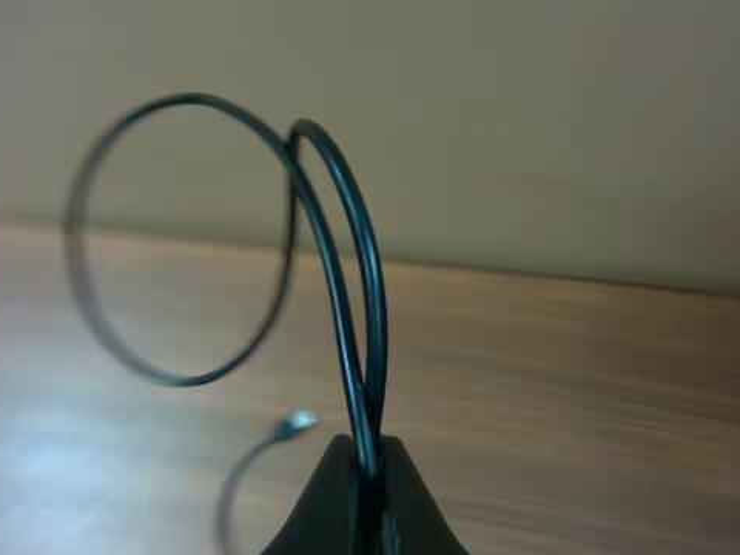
What distance separates the point at <96, 327> from the camera in cm?
48.4 cm.
Order the point at <384, 68> and the point at <313, 256> by distance to the camera: which is closest?
The point at <384, 68>.
From where this photo was taken, how far away is the point at <577, 100> in cm?
35.0 cm.
